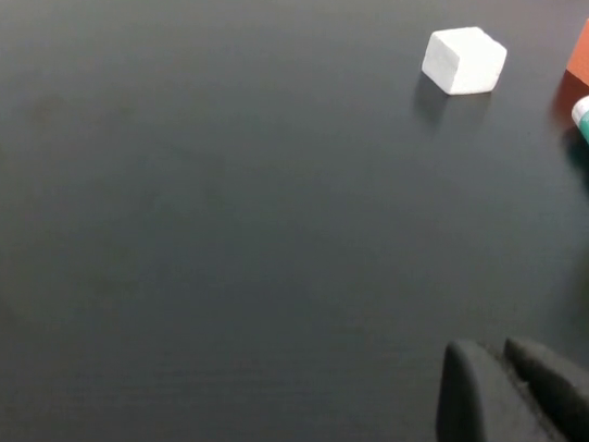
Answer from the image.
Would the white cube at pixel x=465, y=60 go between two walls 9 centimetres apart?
Yes
